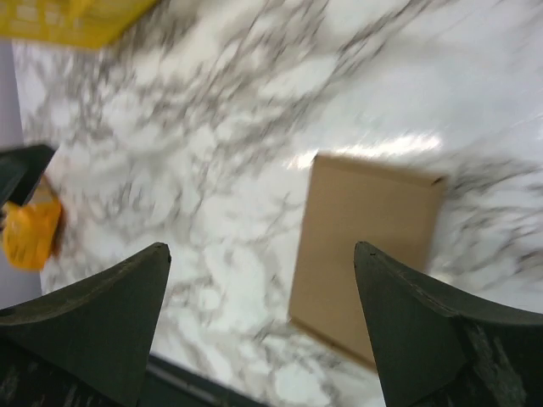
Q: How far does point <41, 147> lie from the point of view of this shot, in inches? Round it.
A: Roughly 12 inches.
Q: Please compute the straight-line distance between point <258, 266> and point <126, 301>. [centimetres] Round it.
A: Roughly 21 centimetres.
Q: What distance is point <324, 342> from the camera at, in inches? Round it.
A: Roughly 9 inches.
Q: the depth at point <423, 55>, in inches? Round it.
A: Roughly 8 inches.
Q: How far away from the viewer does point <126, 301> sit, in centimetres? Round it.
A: Roughly 11 centimetres.
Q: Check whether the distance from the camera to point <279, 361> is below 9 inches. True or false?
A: False.
